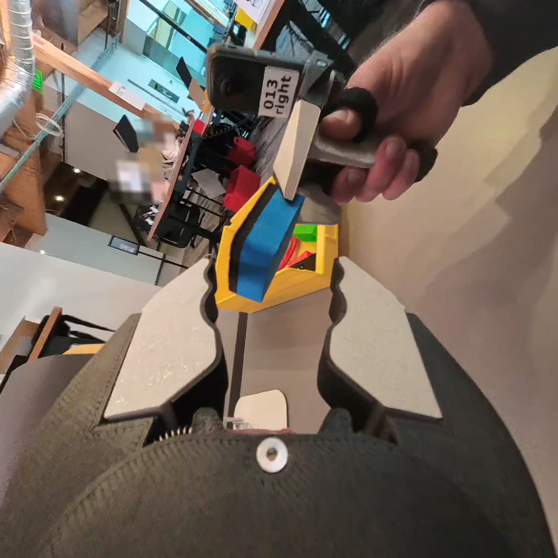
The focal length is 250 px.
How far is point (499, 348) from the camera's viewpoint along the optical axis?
0.212 m

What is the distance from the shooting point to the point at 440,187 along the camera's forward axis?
30.0cm

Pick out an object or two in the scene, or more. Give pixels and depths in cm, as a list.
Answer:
- yellow bin (299, 288): 40.6 cm
- block (266, 249): 11.2 cm

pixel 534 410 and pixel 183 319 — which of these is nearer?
pixel 183 319

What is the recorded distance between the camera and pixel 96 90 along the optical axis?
355.0 cm

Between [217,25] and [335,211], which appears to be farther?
[217,25]

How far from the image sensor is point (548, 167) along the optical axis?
223mm

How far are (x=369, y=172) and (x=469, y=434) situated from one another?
0.629 ft

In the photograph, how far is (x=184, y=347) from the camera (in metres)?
0.075

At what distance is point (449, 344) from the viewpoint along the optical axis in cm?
24.2

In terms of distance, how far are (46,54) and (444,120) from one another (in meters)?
5.057

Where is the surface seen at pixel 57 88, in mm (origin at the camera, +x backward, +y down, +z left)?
(-4801, -3679, 4295)

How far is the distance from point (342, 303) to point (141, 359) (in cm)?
6.8

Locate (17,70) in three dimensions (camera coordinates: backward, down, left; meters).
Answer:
(-2.989, -2.513, 3.166)

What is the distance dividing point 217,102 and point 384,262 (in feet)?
0.844

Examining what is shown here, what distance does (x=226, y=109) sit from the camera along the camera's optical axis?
0.231 metres

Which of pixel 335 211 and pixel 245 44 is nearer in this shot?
pixel 335 211

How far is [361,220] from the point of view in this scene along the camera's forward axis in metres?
0.387
